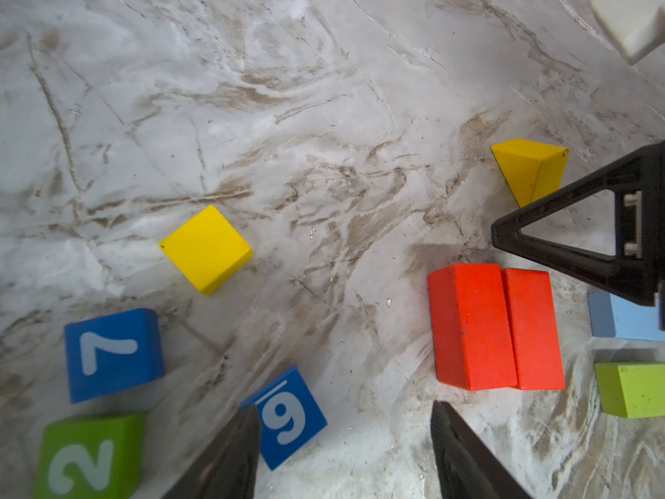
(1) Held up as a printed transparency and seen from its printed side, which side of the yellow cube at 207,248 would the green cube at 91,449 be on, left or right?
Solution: left
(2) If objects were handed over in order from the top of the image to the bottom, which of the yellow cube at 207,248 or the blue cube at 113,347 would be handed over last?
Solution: the blue cube
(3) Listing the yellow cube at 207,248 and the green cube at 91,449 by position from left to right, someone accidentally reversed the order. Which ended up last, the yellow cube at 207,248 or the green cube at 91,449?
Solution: the green cube
